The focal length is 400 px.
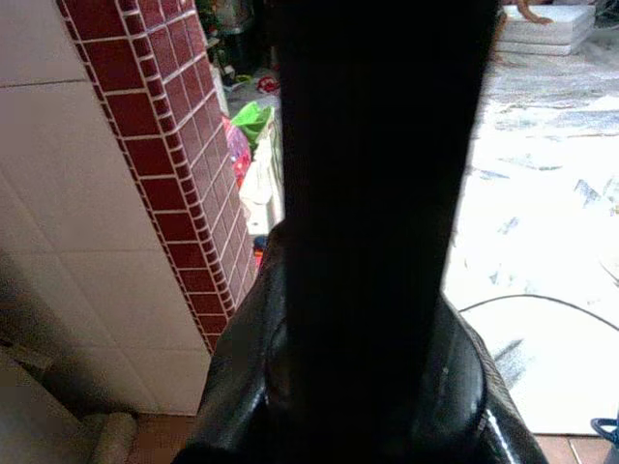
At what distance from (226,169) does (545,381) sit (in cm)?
80.7

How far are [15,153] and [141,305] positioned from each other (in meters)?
0.282

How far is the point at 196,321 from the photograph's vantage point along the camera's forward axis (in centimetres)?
64.1

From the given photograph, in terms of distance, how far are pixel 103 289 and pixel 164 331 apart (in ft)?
0.403

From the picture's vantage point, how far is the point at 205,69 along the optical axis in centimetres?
54.1

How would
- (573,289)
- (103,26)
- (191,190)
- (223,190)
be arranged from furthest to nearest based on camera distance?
(573,289)
(223,190)
(191,190)
(103,26)

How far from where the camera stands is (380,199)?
54mm

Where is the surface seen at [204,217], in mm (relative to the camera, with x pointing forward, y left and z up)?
(514, 141, 17)

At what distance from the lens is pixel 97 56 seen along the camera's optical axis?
0.387 m

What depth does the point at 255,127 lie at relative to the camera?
1003 millimetres

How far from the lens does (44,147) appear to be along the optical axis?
18.33 inches

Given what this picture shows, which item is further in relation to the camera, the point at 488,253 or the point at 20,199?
the point at 488,253

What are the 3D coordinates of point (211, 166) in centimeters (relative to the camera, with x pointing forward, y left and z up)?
(54.6, 14.1, 8.7)

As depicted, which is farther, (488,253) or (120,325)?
(488,253)

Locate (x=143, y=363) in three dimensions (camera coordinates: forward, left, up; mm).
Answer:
(757, 327, -258)

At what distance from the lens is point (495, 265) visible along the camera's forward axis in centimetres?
113.0

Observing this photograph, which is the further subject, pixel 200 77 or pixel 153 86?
pixel 200 77

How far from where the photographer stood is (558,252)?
1.138 m

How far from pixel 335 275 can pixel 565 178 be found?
165.3 cm

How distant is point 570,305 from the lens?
99.4 centimetres

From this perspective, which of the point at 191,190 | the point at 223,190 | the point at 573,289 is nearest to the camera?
the point at 191,190

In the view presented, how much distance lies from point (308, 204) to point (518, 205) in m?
1.453

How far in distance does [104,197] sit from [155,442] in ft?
1.983
